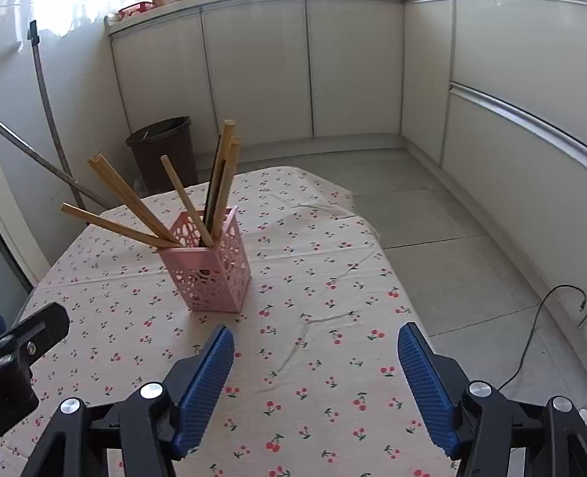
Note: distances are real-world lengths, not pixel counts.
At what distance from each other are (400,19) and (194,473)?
1.45 meters

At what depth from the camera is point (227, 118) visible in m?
1.19

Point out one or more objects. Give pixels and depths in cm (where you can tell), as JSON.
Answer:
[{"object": "black cable", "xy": [533, 328]}, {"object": "holder", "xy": [210, 266], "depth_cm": 29.7}]

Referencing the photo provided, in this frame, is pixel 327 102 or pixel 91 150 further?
pixel 327 102

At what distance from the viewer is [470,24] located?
1.935 feet

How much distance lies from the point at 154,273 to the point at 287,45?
40.44 inches

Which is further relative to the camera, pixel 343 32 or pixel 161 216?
pixel 343 32

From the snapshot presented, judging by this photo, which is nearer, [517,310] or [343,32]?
[517,310]

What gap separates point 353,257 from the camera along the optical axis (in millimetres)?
399

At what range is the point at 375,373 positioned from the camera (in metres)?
0.26

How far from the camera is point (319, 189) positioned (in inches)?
23.56

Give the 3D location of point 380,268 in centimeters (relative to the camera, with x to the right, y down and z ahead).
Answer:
(11.2, 3.8, 37.9)

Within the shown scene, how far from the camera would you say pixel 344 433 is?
22.0cm

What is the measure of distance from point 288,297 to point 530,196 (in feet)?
2.03

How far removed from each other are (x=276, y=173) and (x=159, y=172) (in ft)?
2.00

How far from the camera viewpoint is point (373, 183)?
1101 mm

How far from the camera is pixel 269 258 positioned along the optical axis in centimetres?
41.5

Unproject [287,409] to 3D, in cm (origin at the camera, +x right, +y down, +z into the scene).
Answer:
(-0.8, 15.5, 24.5)
